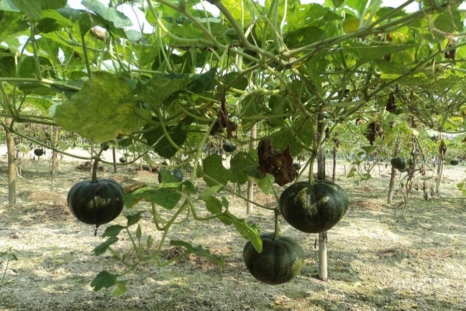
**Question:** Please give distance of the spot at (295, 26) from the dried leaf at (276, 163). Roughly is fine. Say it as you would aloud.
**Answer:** Thirty-seven centimetres

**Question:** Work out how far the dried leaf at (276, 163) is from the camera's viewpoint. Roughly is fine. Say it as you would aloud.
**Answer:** One hundred thirty centimetres

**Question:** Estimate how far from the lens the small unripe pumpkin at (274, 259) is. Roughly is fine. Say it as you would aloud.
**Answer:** One hundred thirty-seven centimetres

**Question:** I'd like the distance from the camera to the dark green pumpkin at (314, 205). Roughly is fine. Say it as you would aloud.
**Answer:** One hundred twenty-one centimetres

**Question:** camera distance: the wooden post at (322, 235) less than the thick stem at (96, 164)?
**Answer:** No

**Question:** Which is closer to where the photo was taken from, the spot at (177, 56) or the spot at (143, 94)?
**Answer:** The spot at (143, 94)

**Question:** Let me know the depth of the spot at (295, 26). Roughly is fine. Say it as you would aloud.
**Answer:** One hundred twelve centimetres

